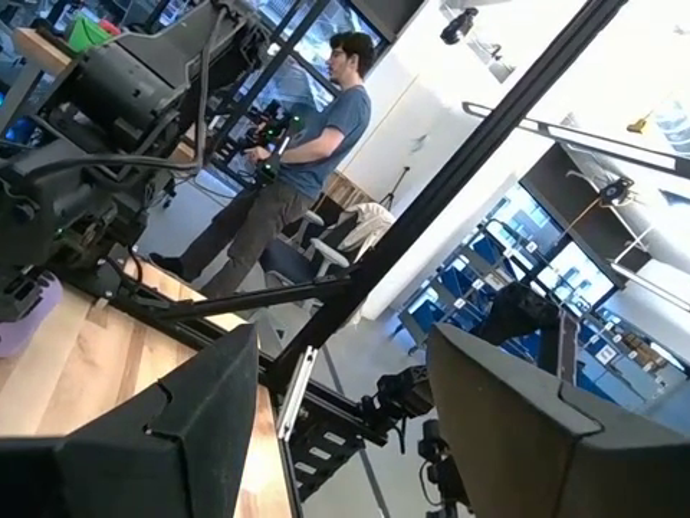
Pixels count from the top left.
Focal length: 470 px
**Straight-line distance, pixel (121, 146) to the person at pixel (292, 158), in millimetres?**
2043 millimetres

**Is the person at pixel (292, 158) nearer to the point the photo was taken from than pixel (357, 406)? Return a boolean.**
false

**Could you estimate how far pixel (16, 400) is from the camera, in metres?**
0.422 metres

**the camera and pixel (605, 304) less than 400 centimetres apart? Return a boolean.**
false

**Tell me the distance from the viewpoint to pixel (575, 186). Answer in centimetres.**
500.2 centimetres

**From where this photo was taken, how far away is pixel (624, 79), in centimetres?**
323.9 centimetres

